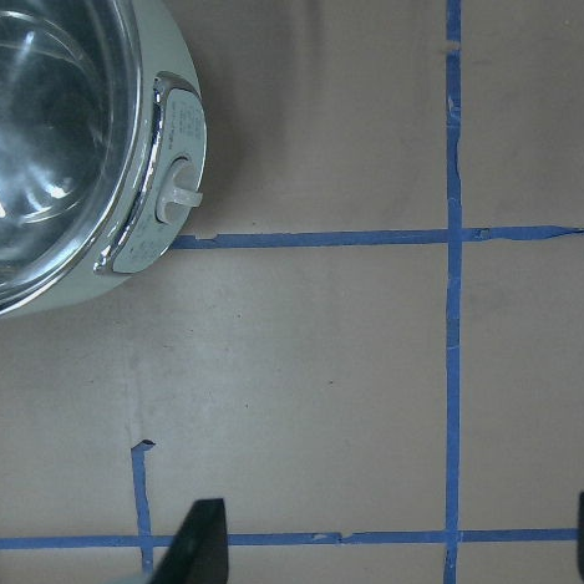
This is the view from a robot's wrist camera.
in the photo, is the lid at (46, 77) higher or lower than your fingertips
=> higher
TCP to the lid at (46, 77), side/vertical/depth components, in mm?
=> left: 208 mm / up: 179 mm / forward: 220 mm
